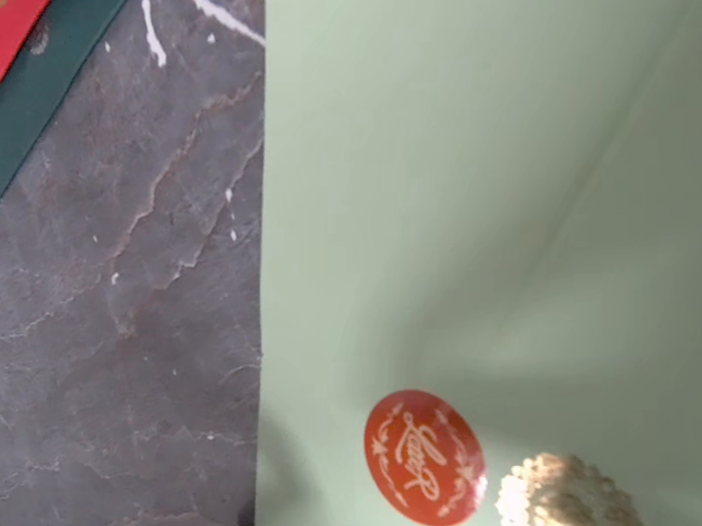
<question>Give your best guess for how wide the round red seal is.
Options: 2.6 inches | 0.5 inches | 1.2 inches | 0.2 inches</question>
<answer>1.2 inches</answer>
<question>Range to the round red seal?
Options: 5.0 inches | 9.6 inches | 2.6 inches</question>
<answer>5.0 inches</answer>
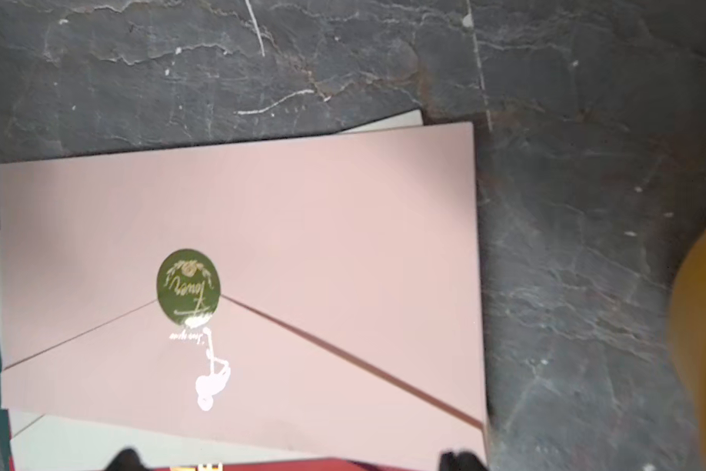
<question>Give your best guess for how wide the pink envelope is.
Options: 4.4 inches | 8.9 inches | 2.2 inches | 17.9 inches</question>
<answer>4.4 inches</answer>
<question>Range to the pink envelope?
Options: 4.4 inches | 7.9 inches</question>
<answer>7.9 inches</answer>
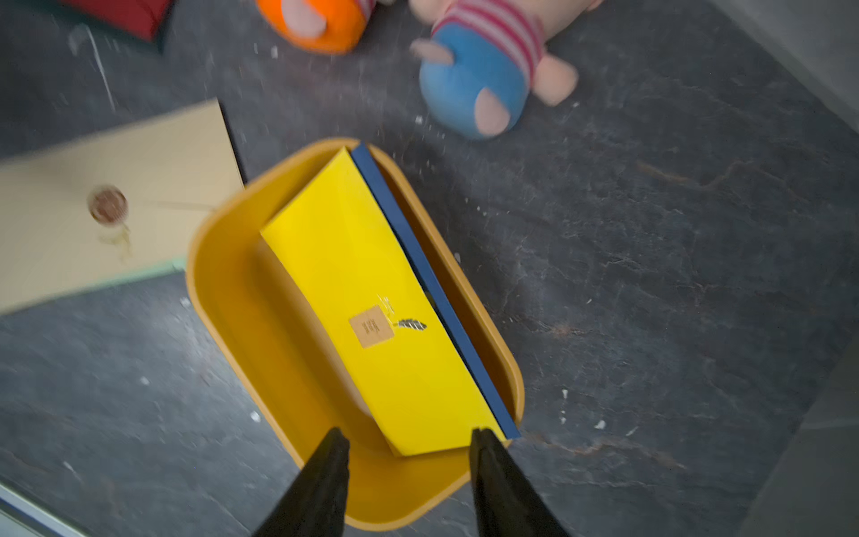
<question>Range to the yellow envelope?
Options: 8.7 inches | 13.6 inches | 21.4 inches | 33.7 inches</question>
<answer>8.7 inches</answer>
